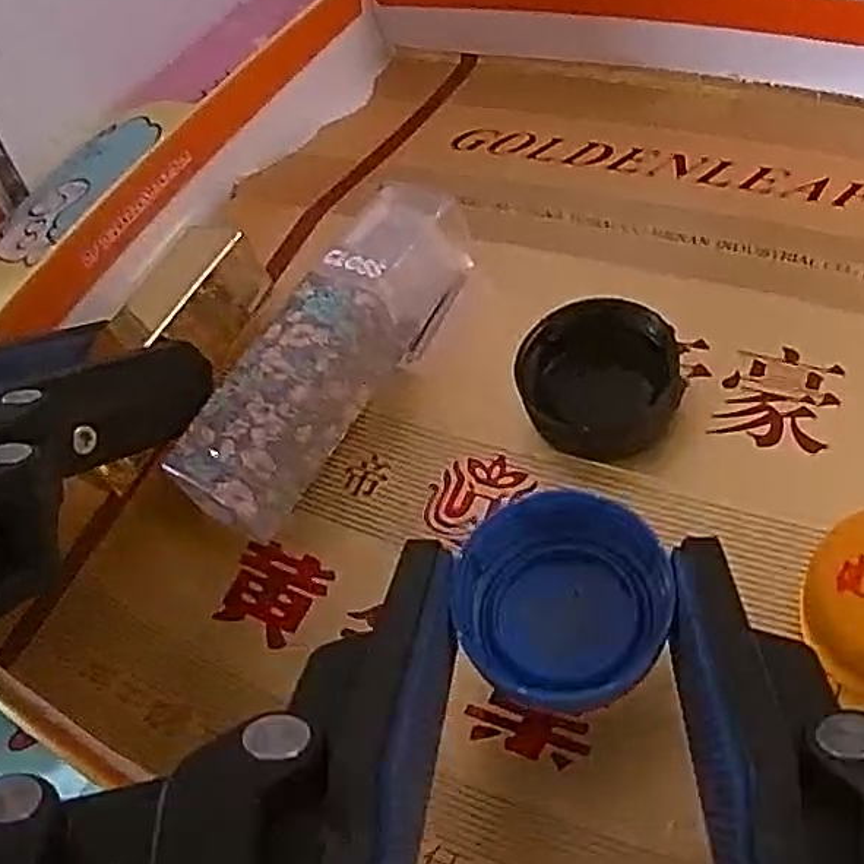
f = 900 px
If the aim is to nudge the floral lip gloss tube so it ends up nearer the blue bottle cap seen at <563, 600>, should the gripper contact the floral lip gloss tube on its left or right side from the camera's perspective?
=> Left.
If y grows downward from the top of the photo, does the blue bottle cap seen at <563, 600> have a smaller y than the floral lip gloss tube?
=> No.
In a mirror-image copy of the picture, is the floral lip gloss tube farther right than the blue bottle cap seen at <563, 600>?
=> Yes.
